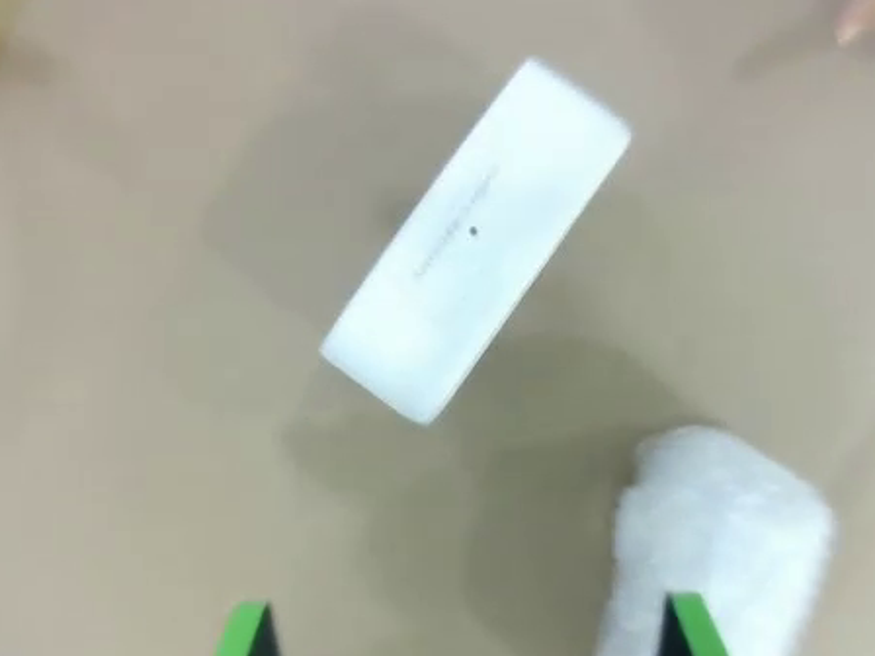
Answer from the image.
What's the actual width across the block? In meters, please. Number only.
0.05
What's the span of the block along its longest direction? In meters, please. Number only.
0.13
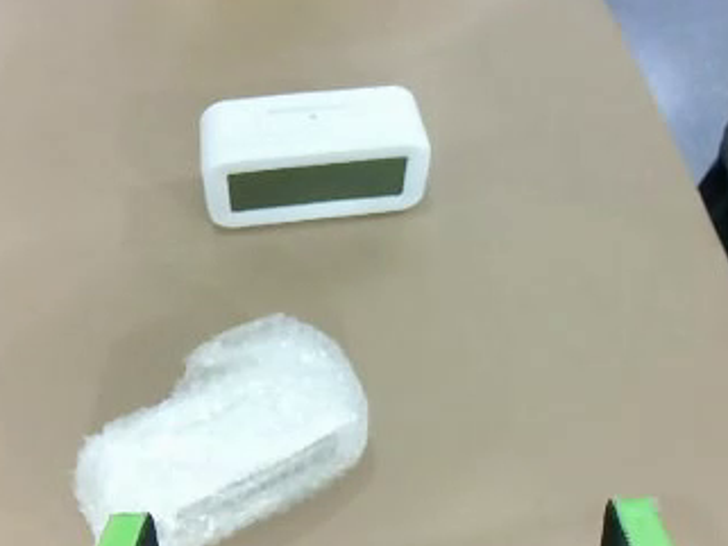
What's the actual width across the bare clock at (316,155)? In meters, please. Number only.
0.08
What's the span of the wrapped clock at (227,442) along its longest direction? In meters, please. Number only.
0.15
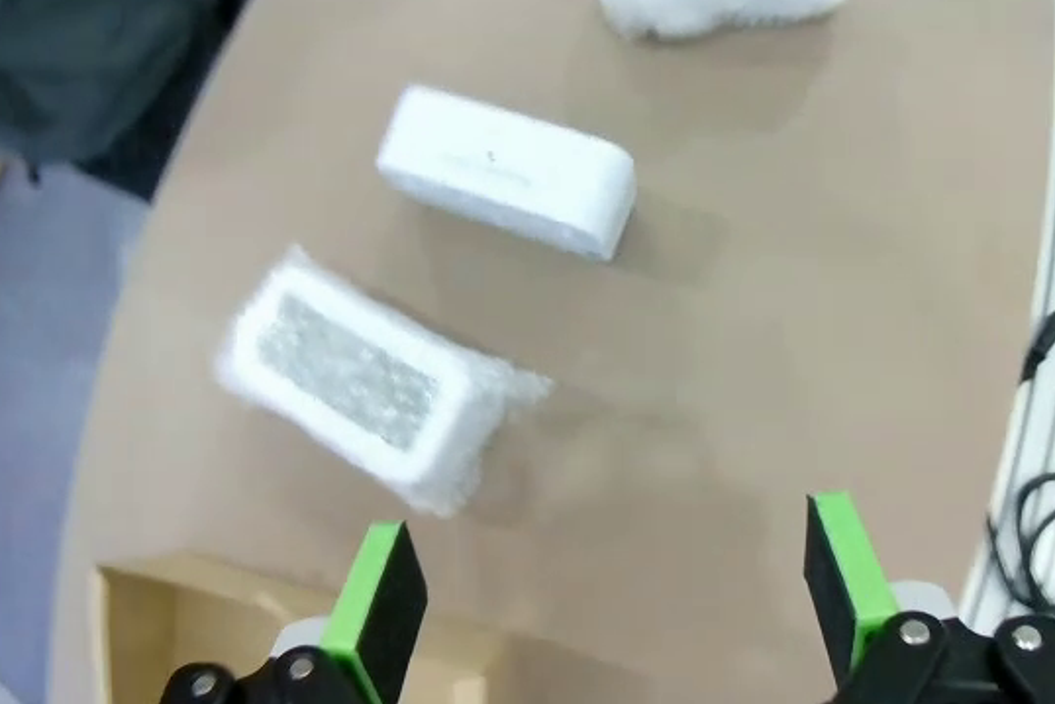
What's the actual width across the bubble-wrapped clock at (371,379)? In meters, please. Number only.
0.08
